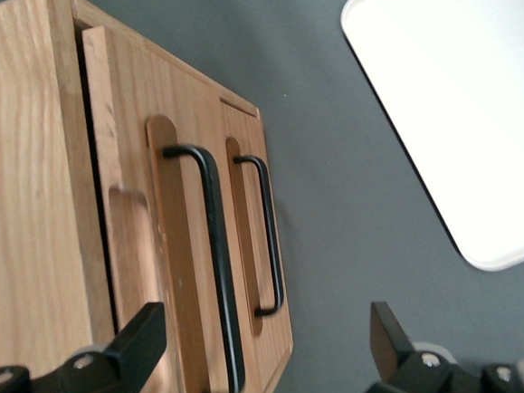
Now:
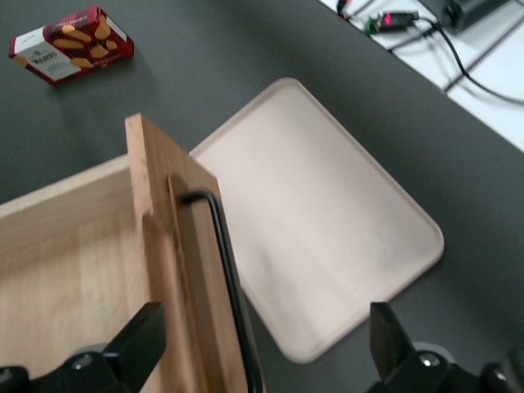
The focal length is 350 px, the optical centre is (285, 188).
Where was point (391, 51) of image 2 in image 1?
out of view
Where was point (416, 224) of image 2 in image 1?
out of view
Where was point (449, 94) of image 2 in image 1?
out of view
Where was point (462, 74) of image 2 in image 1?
out of view
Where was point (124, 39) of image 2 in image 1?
out of view
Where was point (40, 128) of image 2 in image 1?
out of view
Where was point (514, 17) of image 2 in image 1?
out of view
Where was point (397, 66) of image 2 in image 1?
out of view
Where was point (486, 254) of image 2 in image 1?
out of view
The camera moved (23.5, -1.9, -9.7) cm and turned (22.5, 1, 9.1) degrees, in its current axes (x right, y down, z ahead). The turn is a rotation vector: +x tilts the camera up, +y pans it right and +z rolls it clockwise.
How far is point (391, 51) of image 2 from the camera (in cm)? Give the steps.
Same point in image 1: out of view, so can't triangulate
Depth by eye: about 57.3 cm
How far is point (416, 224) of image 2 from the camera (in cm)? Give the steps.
Same point in image 1: out of view, so can't triangulate
Depth by eye: about 48.2 cm
